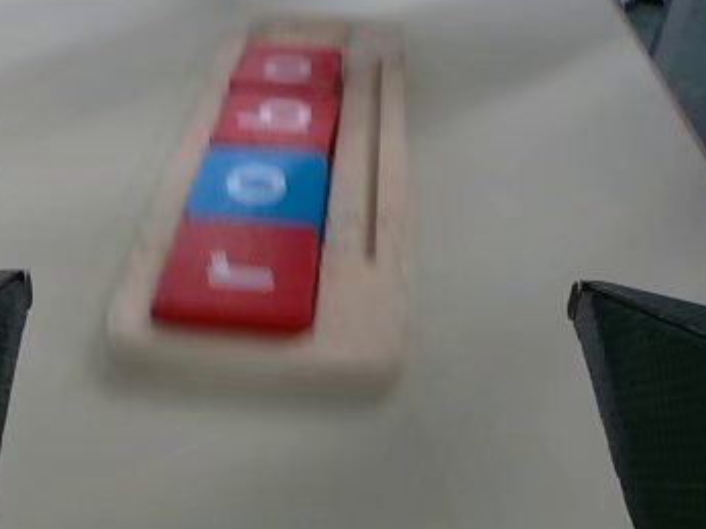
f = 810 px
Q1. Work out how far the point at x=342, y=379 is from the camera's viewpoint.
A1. Estimated at 145 millimeters.

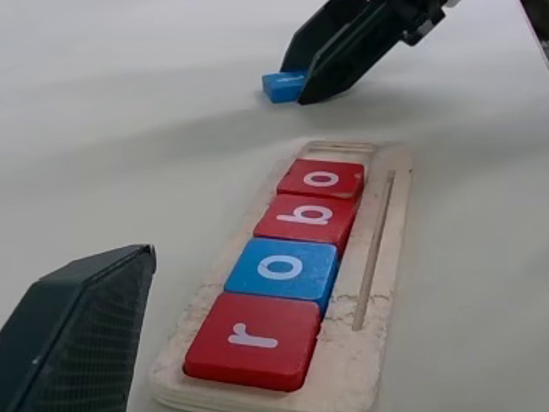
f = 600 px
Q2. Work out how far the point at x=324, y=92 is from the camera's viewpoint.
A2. Estimated at 325 millimeters.

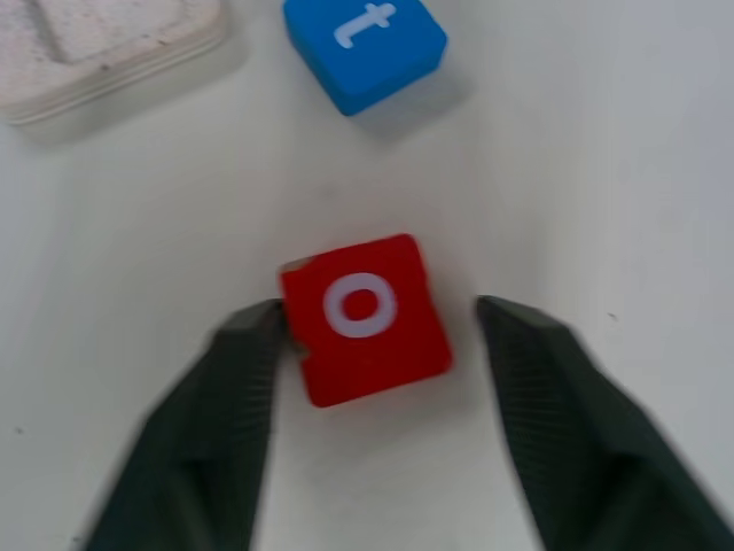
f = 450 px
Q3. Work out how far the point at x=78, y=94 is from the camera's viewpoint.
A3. Estimated at 114 millimeters.

